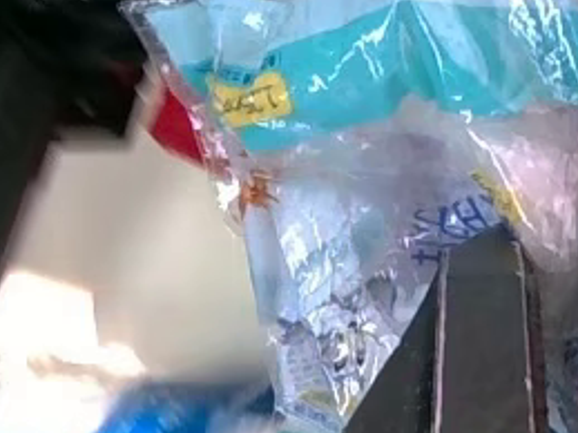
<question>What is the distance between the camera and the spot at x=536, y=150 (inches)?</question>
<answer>3.4 in</answer>
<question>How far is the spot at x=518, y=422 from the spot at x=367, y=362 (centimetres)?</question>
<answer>5.1 cm</answer>
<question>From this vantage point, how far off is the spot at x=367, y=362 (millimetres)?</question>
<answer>111 mm</answer>
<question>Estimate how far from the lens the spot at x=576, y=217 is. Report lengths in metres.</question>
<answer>0.085 m</answer>
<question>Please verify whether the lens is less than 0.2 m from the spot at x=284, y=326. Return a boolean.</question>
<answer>true</answer>
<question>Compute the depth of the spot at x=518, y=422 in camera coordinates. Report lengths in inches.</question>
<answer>2.4 in</answer>
